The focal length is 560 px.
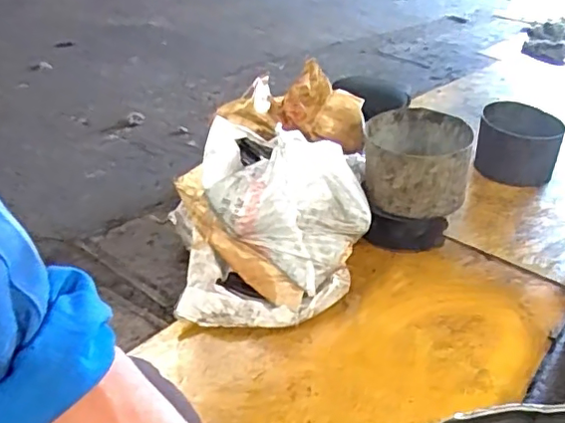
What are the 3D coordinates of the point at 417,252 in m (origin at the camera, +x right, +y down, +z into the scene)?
(0.370, 0.112, 1.499)

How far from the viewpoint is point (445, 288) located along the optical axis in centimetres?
135.2

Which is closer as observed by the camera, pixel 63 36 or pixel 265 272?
pixel 265 272

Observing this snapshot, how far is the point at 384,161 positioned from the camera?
1351 mm

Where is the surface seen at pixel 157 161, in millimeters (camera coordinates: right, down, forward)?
(-364, -152, 1858)

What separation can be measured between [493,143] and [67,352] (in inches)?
63.81

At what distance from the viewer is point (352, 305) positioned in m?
1.334

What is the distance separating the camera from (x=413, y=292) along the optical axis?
1.345m

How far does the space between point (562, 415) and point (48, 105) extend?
201.0cm

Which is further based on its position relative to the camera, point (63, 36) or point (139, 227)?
point (63, 36)

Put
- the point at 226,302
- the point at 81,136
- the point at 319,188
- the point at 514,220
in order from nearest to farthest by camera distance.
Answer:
the point at 226,302 < the point at 319,188 < the point at 514,220 < the point at 81,136

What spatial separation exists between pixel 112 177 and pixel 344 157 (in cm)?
74.3

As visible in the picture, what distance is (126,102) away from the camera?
2.197 m

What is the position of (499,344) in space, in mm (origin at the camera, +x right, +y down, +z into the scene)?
(474, 293, 1160)

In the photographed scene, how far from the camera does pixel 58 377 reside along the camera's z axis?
0.332 m

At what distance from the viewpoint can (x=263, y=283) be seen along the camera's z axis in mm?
1310

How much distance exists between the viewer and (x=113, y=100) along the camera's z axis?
86.88 inches

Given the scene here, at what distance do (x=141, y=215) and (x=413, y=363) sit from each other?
0.870 metres

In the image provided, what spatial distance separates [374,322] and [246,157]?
0.498m

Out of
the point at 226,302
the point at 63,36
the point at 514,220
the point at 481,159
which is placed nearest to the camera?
the point at 226,302

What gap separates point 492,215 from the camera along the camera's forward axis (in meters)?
1.589

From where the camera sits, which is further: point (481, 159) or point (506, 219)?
point (481, 159)

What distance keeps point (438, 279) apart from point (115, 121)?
1274 mm
